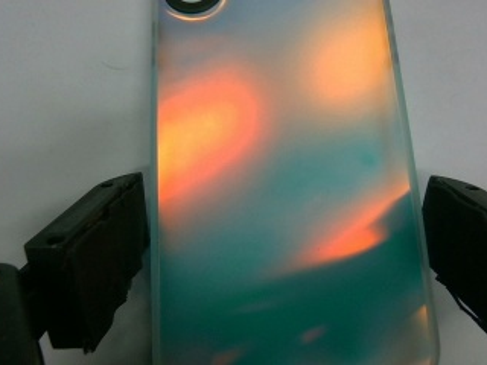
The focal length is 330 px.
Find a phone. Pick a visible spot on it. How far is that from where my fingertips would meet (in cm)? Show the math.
Where the fingertips would meet: at (282, 202), depth ≈ 11.2 cm
Phone: at (289, 256), depth ≈ 8.3 cm
Ahead = object depth - fingertip depth = 8.3 - 11.2 = -2.9 cm
Right of the fingertips ≈ -0.1 cm
Down from the fingertips ≈ 1.2 cm
Straight-line distance = sqrt(ahead^2 + right^2 + down^2) = sqrt((-2.9)^2 + (-0.1)^2 + 1.2^2) = 3.1 cm
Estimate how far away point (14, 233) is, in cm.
9.5
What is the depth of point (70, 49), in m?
0.106
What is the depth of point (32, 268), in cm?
6.0
